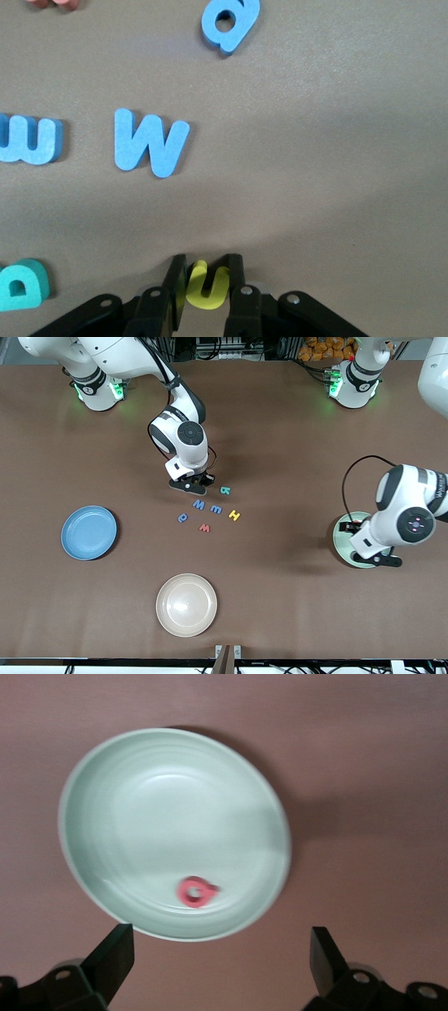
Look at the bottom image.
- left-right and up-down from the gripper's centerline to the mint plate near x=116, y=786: 10.0 cm to the left, then 8.9 cm up
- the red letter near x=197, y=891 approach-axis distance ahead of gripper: 12.9 cm
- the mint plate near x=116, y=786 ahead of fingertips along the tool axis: 10.7 cm
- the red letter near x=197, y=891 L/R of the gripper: Left
